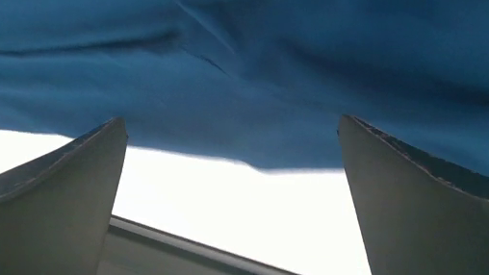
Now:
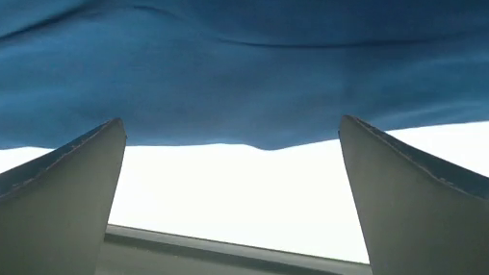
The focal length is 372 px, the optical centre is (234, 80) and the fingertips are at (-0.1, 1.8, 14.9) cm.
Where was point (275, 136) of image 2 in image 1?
[271, 160]
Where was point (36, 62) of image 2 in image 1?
[90, 71]
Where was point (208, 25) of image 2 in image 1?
[238, 73]
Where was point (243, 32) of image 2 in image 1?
[264, 82]
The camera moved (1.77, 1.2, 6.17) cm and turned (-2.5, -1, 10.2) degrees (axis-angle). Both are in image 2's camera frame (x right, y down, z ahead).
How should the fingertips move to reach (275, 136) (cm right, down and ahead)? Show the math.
Match in image 1: (271, 160)
Lens distortion: small
Without the rotation = (271, 160) rotated by (2.5, 1, -10.2) degrees = (289, 135)
Parallax in x = 289 − 275 = 14 px
Pixels from centre = 289 − 234 = 55 px
Depth = (focal length × move right − pixels from centre × move ahead) ÷ parallax = (372 × 1.77 − 55 × 6.17) ÷ 14 = (658.44 − 339.35) ÷ 14 = 319.09 ÷ 14 = 22.8 cm
Right of the camera = (x − centre x) × depth ÷ focal length = (275 − 234) × 22.8 ÷ 372 = 2.5 cm
Down from the camera = (y − centre y) × depth ÷ focal length = (136 − 80) × 22.8 ÷ 372 = 3.4 cm
Offset = (right, down, depth) − fingertips = (2.5, 3.4, 22.8) − (-0.1, 1.8, 14.9) = (2.6, 1.6, 7.9) cm
Would closing now pinch that exact spot? no
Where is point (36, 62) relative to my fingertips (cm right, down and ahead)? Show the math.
Match in image 1: (90, 71)
Lens distortion: small
Without the rotation = (90, 71) rotated by (2.5, 1, -10.2) degrees = (97, 80)
Parallax in x = 97 − 36 = 61 px
Pixels from centre = 97 − 234 = -137 px
Depth = (focal length × move right − pixels from centre × move ahead) ÷ parallax = (372 × 1.77 − (-137) × 6.17) ÷ 61 = (658.44 − (-845.29)) ÷ 61 = 1503.73 ÷ 61 = 24.7 cm
Right of the camera = (x − centre x) × depth ÷ focal length = (36 − 234) × 24.7 ÷ 372 = -13.1 cm
Down from the camera = (y − centre y) × depth ÷ focal length = (62 − 80) × 24.7 ÷ 372 = -1.2 cm
Offset = (right, down, depth) − fingertips = (-13.1, -1.2, 24.7) − (-0.1, 1.8, 14.9) = (-13.0, -3.0, 9.8) cm
Would closing now pinch that exact spot? no
